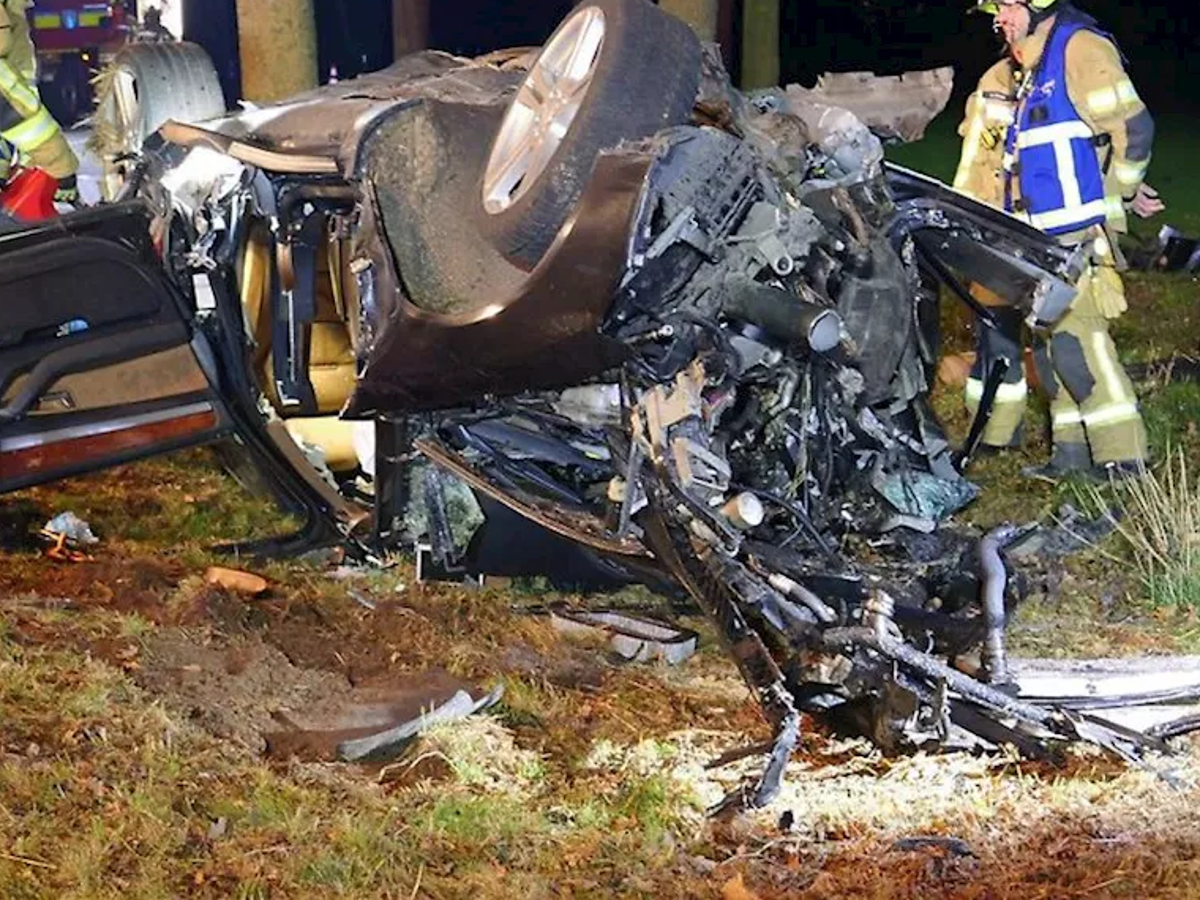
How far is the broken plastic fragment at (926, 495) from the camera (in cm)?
536.7
